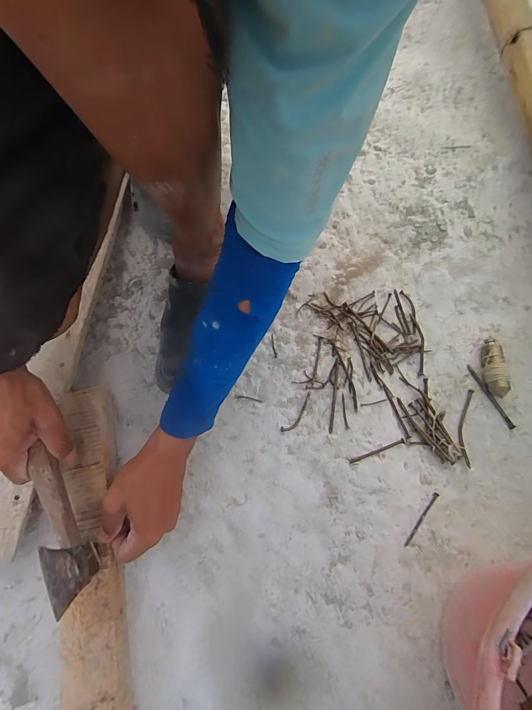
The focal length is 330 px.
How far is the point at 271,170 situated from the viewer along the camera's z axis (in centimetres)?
24.0

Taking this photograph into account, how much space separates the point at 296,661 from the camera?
1.184ft

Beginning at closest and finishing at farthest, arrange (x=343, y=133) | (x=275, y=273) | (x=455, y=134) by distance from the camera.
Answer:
(x=343, y=133)
(x=275, y=273)
(x=455, y=134)

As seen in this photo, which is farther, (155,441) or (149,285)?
(149,285)

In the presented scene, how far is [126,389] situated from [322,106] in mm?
403

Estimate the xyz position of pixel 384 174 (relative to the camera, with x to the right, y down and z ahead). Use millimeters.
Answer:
(207, -316, 584)

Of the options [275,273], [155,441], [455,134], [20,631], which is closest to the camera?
[275,273]

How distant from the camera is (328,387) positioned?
0.459 m

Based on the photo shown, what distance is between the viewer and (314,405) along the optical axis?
0.454 m

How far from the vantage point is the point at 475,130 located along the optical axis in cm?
61.8

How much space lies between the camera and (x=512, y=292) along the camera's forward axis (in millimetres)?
501

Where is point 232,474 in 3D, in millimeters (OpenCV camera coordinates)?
(-42, 151, 424)

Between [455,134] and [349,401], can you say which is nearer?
[349,401]

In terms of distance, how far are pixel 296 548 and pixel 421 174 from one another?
0.616m

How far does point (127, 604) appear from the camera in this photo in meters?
0.377

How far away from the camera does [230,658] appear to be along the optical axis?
0.360 m

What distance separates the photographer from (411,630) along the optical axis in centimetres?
36.4

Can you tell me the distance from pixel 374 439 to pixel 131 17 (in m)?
0.434

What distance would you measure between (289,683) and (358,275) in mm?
513

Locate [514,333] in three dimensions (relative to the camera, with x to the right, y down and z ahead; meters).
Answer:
(0.352, -0.030, 0.474)

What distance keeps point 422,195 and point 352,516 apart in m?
0.515

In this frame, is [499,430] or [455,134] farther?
[455,134]

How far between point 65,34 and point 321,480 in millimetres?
433
